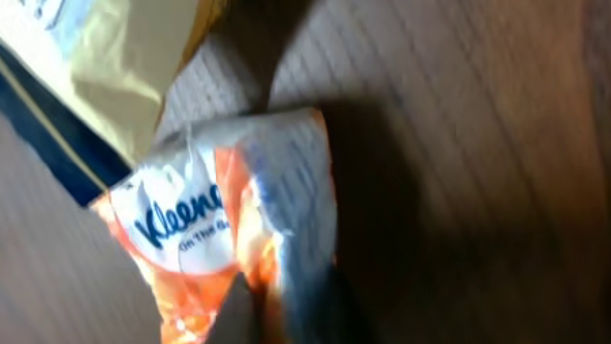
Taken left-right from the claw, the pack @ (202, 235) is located 0.015 metres left.
